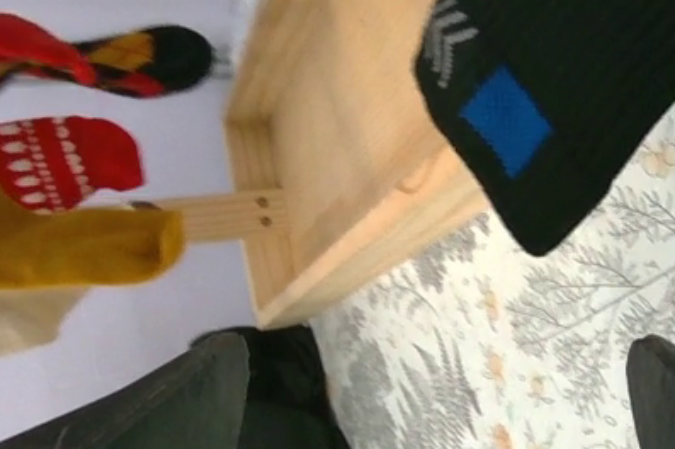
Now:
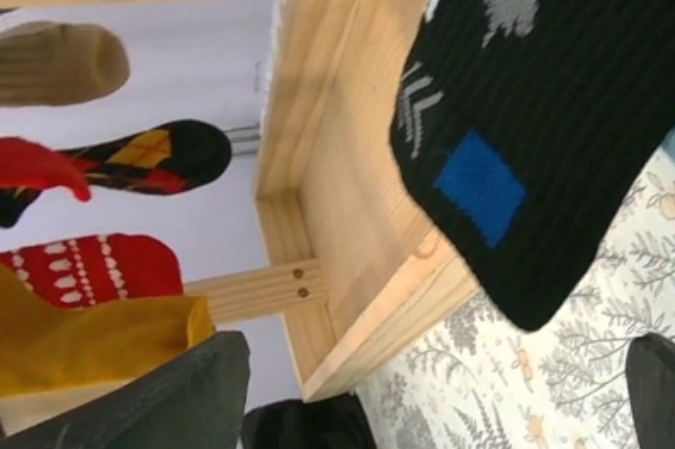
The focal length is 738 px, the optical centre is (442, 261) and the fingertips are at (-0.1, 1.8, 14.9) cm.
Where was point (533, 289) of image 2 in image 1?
[544, 221]
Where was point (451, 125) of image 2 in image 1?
[484, 60]
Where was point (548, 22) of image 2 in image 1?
out of view
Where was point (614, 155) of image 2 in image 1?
[639, 102]
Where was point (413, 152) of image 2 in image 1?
[441, 82]
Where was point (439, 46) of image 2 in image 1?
out of view
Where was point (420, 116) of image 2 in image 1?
[451, 49]
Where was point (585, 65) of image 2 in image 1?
[621, 17]
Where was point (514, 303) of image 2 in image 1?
[525, 233]
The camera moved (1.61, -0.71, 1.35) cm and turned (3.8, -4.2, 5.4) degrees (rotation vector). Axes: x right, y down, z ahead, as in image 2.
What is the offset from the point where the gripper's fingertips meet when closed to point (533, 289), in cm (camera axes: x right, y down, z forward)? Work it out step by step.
In image 1: (544, 221)
Lens distortion: small
Corrected for the turn = (544, 221) rotated by (-3.8, 4.2, -5.4) degrees = (598, 258)
Disparity in x = 598 - 533 = 65 px
Pixels from centre = 598 - 442 = 156 px
Depth = (focal length * move right - pixels from centre * move ahead) / disparity = (738 * 1.61 - 156 * 1.35) / 65 = (1188.18 - 210.6) / 65 = 977.58 / 65 = 15.0 cm
Right of the camera = (x - centre x) * depth / focal length = (533 - 442) * 15.0 / 738 = 1.8 cm
Down from the camera = (y - centre y) * depth / focal length = (289 - 261) * 15.0 / 738 = 0.6 cm
From the fingertips = (right, down, depth) - fingertips = (1.8, 0.6, 15.0) - (-0.1, 1.8, 14.9) = (1.9, -1.2, 0.1) cm
Between the fingers? maybe
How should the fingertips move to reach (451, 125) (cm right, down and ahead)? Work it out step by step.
In image 1: (484, 60)
Lens distortion: small
Corrected for the turn = (484, 60) rotated by (-3.8, 4.2, -5.4) degrees = (521, 105)
Disparity in x = 521 - 451 = 70 px
Pixels from centre = 521 - 442 = 79 px
Depth = (focal length * move right - pixels from centre * move ahead) / disparity = (738 * 1.61 - 79 * 1.35) / 70 = (1188.18 - 106.65) / 70 = 1081.53 / 70 = 15.5 cm
Right of the camera = (x - centre x) * depth / focal length = (451 - 442) * 15.5 / 738 = 0.2 cm
Down from the camera = (y - centre y) * depth / focal length = (125 - 261) * 15.5 / 738 = -2.9 cm
From the fingertips = (right, down, depth) - fingertips = (0.2, -2.9, 15.5) - (-0.1, 1.8, 14.9) = (0.3, -4.7, 0.6) cm
Between the fingers? no
